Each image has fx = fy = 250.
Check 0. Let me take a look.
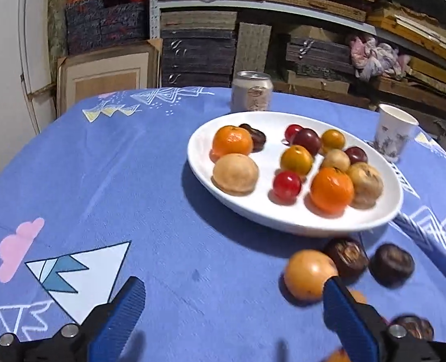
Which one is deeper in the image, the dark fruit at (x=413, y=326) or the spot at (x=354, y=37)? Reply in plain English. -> I'd go with the spot at (x=354, y=37).
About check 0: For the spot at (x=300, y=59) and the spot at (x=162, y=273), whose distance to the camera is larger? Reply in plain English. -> The more distant is the spot at (x=300, y=59).
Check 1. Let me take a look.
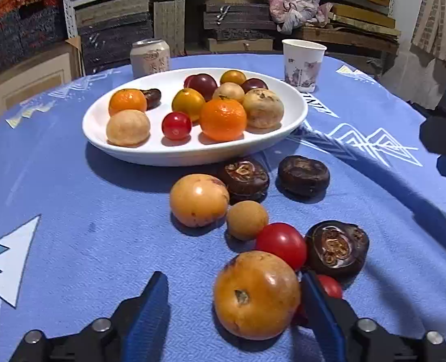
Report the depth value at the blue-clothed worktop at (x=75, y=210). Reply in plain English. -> I'd estimate 189 millimeters.
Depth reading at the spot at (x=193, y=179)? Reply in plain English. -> I'd say 169 millimeters.
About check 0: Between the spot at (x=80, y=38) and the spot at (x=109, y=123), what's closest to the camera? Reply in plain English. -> That would be the spot at (x=109, y=123).
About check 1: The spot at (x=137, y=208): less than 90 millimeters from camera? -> no
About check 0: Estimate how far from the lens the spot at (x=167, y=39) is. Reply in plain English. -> Close to 1176 millimeters.
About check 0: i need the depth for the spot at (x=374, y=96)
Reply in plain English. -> Maybe 1171 millimeters.
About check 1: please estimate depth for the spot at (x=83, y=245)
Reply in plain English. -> About 163 millimeters from the camera.
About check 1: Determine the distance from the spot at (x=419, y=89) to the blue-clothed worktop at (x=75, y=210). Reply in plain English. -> 1794 millimeters
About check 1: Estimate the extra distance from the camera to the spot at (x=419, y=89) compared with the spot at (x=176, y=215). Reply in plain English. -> Around 987 millimeters deeper.
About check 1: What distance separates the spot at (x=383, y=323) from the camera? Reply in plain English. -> About 112 millimeters from the camera.
